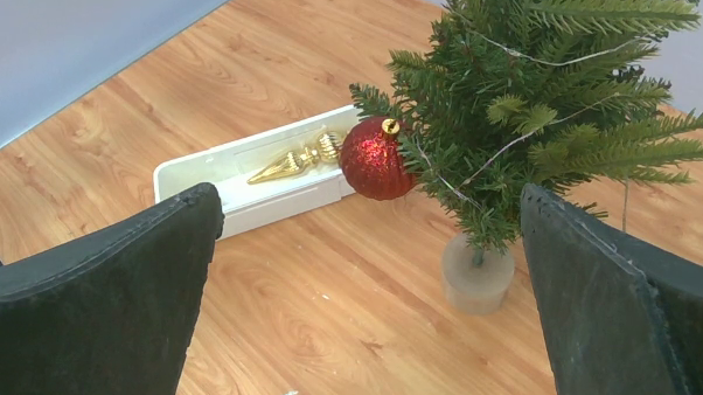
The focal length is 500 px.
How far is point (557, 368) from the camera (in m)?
0.115
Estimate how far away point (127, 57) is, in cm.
88.5
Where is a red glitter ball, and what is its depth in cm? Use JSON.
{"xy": [376, 174], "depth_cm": 32.5}
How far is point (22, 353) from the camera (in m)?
0.070
